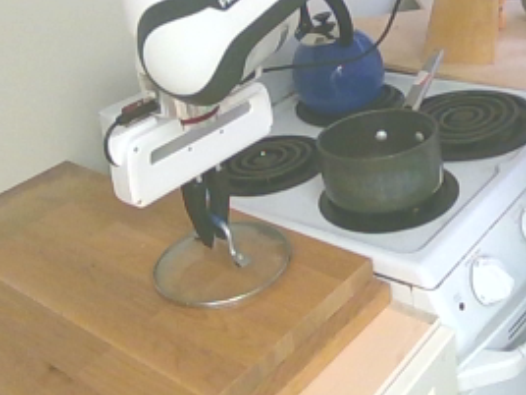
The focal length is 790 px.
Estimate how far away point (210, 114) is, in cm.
83.8
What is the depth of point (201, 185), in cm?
87.0
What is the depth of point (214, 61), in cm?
66.6
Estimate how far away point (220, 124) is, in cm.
87.2
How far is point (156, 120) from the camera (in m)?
0.811
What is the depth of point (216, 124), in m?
0.867
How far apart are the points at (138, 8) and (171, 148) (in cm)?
15.1
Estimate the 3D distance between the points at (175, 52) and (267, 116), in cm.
26.6
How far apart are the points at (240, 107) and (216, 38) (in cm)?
24.1
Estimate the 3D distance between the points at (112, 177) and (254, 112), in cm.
17.5
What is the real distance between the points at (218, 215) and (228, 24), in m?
0.318
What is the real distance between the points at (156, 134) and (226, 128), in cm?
9.4
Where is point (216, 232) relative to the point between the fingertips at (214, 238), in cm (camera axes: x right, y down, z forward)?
0.5, -0.9, -1.4
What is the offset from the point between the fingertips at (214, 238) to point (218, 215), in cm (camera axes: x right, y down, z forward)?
0.8, -3.0, -1.6
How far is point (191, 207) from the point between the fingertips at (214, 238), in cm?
5.4
